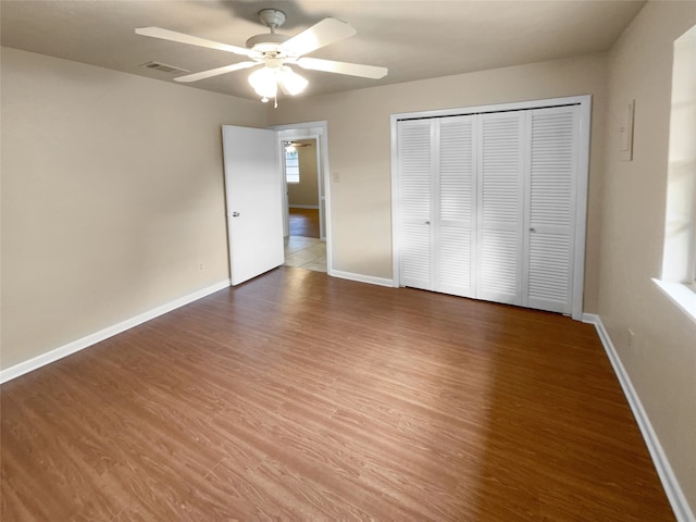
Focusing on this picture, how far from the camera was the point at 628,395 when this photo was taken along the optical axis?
246 centimetres

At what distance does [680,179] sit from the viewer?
1.90 metres

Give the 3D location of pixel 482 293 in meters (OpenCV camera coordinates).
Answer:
(1.43, 0.34, 4.29)

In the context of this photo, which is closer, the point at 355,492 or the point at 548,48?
the point at 355,492

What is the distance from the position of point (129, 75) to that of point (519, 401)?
13.6 ft

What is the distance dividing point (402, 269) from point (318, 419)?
106 inches

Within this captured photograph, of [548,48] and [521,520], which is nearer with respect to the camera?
[521,520]

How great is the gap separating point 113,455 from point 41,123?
2499mm

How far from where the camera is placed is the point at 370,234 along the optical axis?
16.3 feet

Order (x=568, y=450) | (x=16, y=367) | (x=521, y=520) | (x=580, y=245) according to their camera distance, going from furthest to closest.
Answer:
(x=580, y=245)
(x=16, y=367)
(x=568, y=450)
(x=521, y=520)

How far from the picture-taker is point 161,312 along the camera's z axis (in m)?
4.15

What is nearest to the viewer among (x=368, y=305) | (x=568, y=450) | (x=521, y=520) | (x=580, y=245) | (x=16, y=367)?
(x=521, y=520)

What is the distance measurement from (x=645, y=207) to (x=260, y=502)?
2.53 m

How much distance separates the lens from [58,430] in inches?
92.7

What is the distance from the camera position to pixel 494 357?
10.1ft

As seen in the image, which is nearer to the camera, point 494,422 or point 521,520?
point 521,520

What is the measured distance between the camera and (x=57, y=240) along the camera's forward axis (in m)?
3.18

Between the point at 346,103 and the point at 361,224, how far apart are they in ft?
4.75

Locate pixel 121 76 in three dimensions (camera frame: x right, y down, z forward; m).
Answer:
(-2.01, -1.64, 3.56)

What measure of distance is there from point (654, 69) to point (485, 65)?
176cm

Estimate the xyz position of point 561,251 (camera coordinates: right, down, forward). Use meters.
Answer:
(1.99, -0.09, 3.74)

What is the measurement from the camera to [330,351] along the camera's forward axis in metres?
3.25

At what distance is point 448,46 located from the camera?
3.06m
